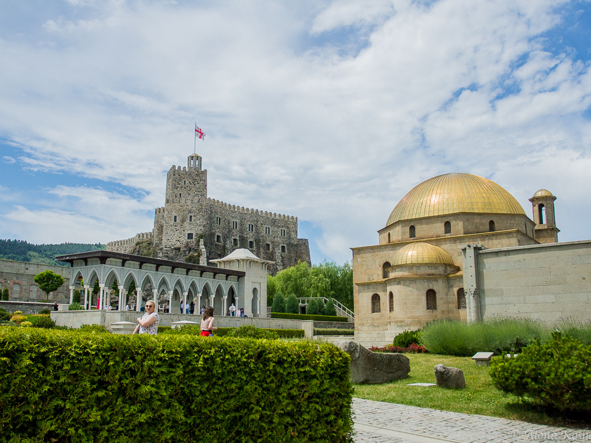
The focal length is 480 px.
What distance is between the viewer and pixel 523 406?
7963 mm

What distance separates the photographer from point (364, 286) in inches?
1213

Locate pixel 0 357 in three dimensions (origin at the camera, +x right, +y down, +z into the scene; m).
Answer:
(-2.34, 1.08, 3.78)

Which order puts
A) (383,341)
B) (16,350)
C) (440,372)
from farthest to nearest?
(383,341), (440,372), (16,350)

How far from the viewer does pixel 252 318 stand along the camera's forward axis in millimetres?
30260

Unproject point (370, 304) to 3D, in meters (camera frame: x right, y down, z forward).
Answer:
(4.78, 5.29, 30.32)

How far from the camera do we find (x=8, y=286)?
4139 centimetres

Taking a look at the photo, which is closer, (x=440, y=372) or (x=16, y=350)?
(x=16, y=350)

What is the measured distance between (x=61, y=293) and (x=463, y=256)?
3957 cm

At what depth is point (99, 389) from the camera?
4.08 meters

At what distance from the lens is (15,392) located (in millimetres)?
3769

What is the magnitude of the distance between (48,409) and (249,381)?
5.81ft

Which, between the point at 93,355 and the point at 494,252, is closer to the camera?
the point at 93,355

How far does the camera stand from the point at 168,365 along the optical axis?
14.4 ft

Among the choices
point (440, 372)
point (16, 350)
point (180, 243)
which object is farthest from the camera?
point (180, 243)

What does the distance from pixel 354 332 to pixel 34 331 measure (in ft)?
99.5

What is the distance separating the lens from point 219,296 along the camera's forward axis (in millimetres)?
40332

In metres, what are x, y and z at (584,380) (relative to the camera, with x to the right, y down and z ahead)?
(4.13, 2.27, 6.84)

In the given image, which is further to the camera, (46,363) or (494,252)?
(494,252)

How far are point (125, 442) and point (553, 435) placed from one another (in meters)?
5.62

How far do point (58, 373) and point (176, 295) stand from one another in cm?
3843

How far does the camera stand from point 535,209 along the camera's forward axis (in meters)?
33.8

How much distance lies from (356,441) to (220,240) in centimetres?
5784
